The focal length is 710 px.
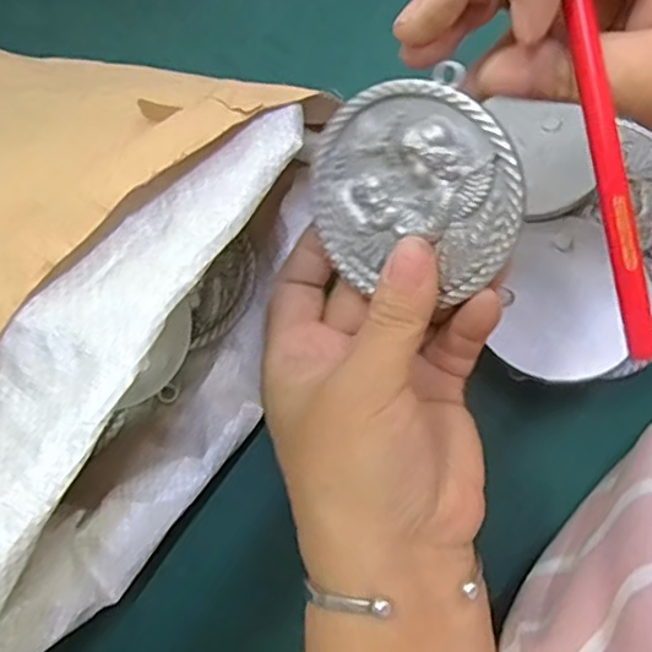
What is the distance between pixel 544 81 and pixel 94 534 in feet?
0.744

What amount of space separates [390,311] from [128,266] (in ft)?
0.268

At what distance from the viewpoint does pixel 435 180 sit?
8.72 inches

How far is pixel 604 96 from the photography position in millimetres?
202

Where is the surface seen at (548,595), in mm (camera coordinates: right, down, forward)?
(78, 94, 251)

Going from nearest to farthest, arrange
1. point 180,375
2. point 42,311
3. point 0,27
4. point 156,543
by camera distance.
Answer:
point 42,311 < point 156,543 < point 180,375 < point 0,27

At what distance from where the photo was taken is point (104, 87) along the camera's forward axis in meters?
0.291

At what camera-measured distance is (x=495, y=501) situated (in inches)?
12.18

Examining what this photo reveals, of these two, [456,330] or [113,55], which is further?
[113,55]

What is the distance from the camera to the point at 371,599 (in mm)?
212

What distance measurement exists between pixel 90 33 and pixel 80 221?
0.669 ft

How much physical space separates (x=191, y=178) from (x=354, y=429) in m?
0.099

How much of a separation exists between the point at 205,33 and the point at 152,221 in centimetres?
18.2

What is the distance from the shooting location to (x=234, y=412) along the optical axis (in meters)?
0.302

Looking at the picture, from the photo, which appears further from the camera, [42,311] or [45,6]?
[45,6]

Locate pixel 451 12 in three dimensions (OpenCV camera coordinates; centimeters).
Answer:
(3.9, -9.6, 21.0)

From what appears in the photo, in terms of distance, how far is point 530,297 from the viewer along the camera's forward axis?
29.6 centimetres

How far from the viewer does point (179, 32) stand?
14.36 inches

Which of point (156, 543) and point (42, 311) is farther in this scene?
point (156, 543)

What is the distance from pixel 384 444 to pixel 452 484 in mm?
31

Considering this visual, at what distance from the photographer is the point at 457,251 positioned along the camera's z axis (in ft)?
0.742

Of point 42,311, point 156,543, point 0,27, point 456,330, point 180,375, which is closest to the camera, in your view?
point 42,311

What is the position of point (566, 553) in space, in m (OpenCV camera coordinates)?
(0.091, 0.086, 0.269)
